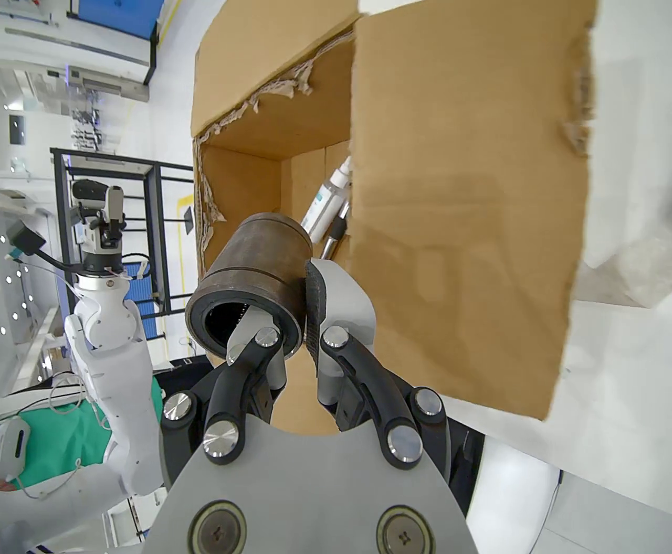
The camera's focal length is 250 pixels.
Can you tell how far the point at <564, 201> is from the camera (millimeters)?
111 mm
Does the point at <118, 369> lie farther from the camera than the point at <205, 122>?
yes
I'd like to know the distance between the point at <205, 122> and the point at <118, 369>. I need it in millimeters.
440 mm
